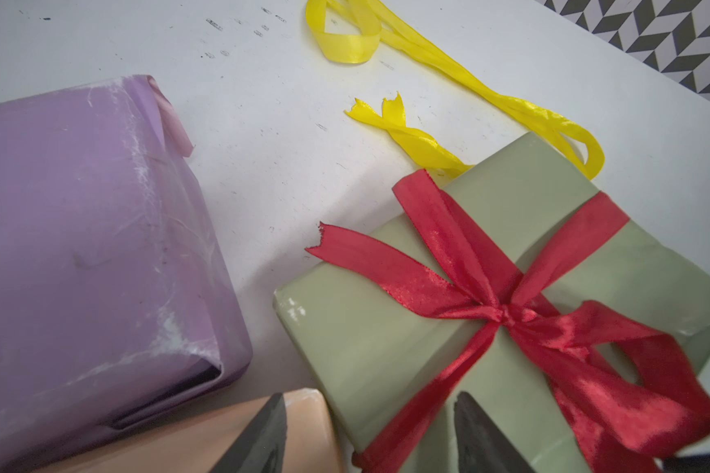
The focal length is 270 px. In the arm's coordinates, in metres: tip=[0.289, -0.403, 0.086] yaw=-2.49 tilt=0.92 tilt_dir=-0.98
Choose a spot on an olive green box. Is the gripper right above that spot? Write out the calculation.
Olive green box: at (365, 335)
Where the gripper would land: (350, 394)
Offset right in the image ≈ 0.007 m
Offset up in the image ≈ 0.020 m
Image right, in the arm's axes = (cos(yaw), sin(yaw)) = (cos(-2.49), sin(-2.49)) = (-0.795, -0.606)
Image up, in the arm's axes = (-sin(yaw), cos(yaw)) = (0.606, -0.795)
Move = offset right × image right + offset up × image up = 0.007 × (-0.795, -0.606) + 0.020 × (0.606, -0.795) = (0.007, -0.020) m
New position = tip + move = (0.289, -0.403) + (0.007, -0.020) = (0.296, -0.423) m
Length of the move = √(0.007² + (-0.020)²) = 0.021 m
Lined up (within 0.02 m)? 0.021 ≥ 0.02, so no
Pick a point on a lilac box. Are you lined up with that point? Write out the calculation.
Lilac box: at (69, 238)
Where the gripper would land: (350, 394)
Offset right in the image ≈ -0.108 m
Offset up in the image ≈ 0.050 m
Image right, in the arm's axes = (cos(yaw), sin(yaw)) = (cos(-2.49), sin(-2.49)) = (-0.795, -0.606)
Image up, in the arm's axes = (-sin(yaw), cos(yaw)) = (0.606, -0.795)
Move = offset right × image right + offset up × image up = -0.108 × (-0.795, -0.606) + 0.050 × (0.606, -0.795) = (0.116, 0.026) m
New position = tip + move = (0.289, -0.403) + (0.116, 0.026) = (0.405, -0.377) m
Length of the move = √(0.116² + 0.026²) = 0.119 m
Lined up (within 0.02 m)? 0.119 ≥ 0.02, so no
